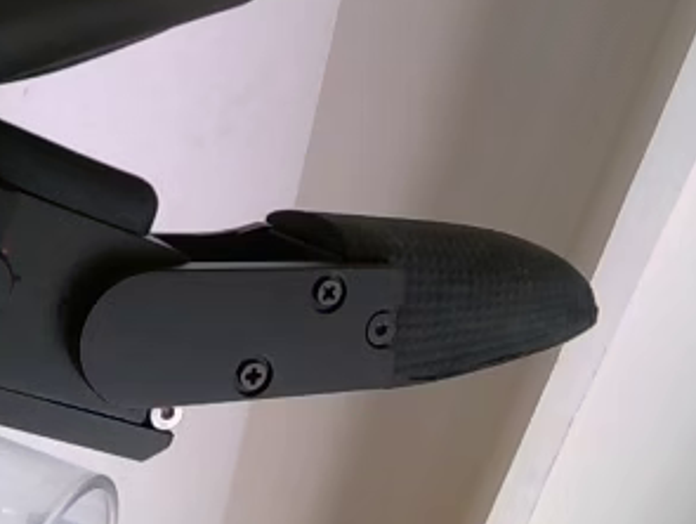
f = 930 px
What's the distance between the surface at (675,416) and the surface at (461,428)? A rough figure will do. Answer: about 132 millimetres
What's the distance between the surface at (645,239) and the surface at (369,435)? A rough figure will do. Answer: about 283 millimetres
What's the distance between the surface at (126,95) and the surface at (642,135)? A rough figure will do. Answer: about 228 millimetres
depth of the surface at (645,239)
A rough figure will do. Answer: about 434 millimetres
